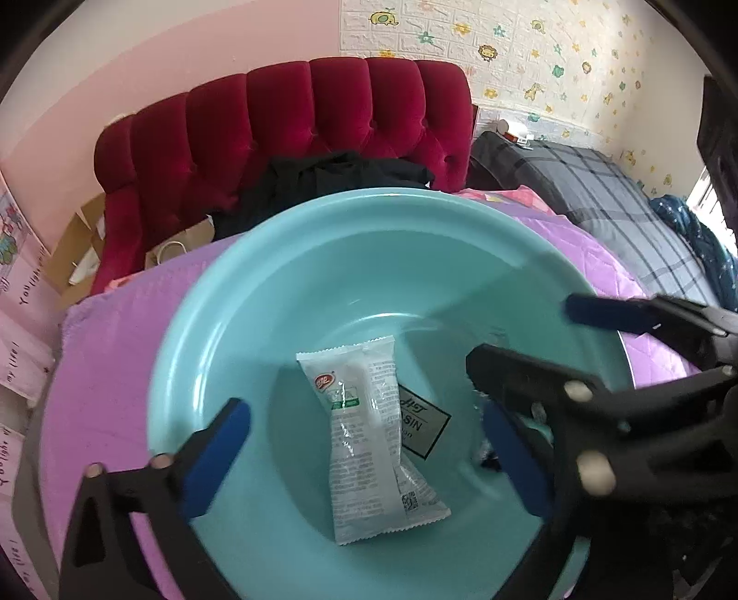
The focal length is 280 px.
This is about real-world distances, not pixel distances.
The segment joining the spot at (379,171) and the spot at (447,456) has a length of 0.71 metres.
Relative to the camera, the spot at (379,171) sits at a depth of 0.69 metres.
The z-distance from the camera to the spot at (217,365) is 0.15 metres.
